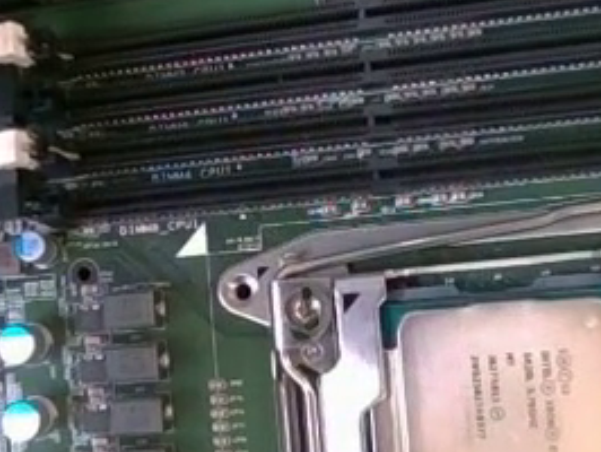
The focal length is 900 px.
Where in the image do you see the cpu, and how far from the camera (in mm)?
[516, 423], 162 mm

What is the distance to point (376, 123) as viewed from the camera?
0.577 ft

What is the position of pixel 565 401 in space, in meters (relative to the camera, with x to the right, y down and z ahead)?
(0.046, 0.031, 0.162)

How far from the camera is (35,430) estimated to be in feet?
0.54

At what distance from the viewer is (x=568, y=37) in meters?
0.17

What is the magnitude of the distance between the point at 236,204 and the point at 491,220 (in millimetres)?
48

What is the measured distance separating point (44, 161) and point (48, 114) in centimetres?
1.0

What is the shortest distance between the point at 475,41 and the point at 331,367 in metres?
0.07

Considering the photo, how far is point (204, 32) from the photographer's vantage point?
179 millimetres

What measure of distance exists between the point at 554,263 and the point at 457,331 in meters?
0.02

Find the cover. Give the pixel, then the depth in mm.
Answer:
[364, 432], 164 mm

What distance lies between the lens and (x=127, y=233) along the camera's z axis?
0.18m

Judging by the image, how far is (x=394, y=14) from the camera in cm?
17.7

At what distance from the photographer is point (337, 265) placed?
0.561 feet

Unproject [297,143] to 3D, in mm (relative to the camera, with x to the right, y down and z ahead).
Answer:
(-1, -16, 177)

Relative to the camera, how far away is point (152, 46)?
7.10 inches
